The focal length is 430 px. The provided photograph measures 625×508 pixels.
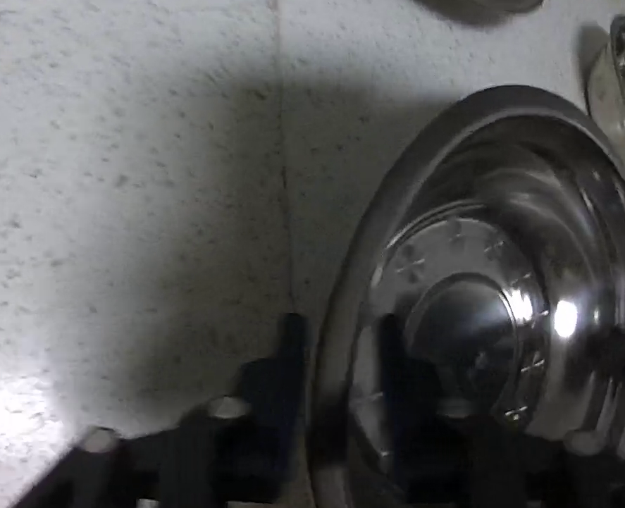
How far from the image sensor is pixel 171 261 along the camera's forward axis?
114 mm

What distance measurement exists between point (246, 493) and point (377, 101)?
0.13 m

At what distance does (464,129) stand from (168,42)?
0.09 meters

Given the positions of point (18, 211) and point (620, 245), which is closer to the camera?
point (18, 211)

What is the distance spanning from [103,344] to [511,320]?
14.2 cm

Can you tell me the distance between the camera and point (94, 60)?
4.18 inches

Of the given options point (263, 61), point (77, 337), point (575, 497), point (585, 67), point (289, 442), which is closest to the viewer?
point (575, 497)

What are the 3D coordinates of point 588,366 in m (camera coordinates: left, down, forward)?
(-0.112, 0.049, 0.147)

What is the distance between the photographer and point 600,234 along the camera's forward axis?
144mm

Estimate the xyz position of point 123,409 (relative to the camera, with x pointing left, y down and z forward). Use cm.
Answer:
(5.2, 4.3, 10.5)

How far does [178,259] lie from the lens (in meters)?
0.12

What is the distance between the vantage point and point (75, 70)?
10.4 centimetres

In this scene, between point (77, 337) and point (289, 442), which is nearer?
point (289, 442)

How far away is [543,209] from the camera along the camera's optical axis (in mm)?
144

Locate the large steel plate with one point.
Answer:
(497, 232)

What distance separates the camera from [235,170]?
12.3cm

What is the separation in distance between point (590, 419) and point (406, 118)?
147 millimetres

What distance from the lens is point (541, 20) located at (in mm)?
191
